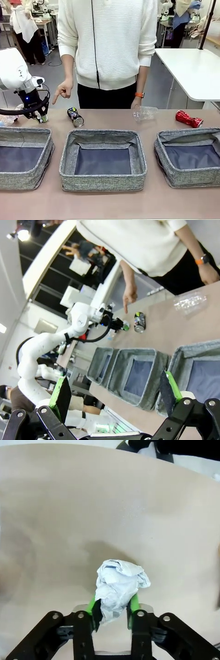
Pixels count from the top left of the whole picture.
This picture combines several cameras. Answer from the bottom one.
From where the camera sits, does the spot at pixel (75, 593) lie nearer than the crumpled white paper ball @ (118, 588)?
no
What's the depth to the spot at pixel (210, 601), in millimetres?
Roughly 192 millimetres.
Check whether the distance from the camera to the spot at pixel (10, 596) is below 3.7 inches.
no
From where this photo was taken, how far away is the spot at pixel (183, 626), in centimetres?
About 9 centimetres.
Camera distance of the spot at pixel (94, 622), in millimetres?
The spot at pixel (94, 622) sits about 105 millimetres away.
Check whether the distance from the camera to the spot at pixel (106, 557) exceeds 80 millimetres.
yes
